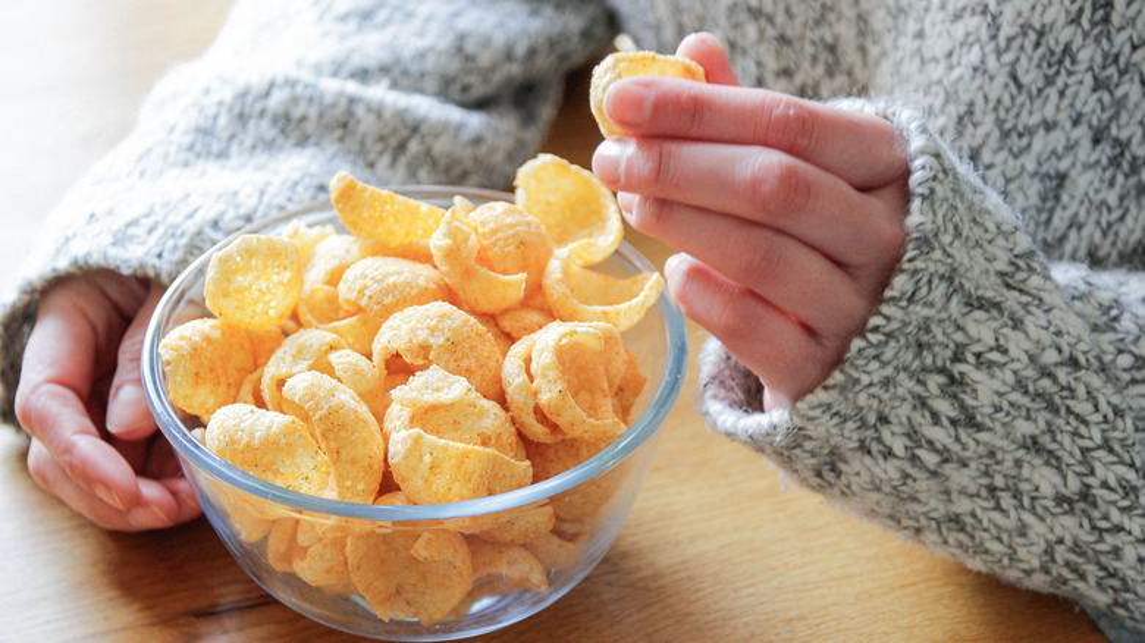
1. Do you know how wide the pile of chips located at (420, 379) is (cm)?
14.7
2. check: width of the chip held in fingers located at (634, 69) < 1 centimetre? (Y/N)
N
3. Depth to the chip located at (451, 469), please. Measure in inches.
16.4
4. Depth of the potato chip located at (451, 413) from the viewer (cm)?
43.5
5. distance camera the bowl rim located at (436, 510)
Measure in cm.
40.4
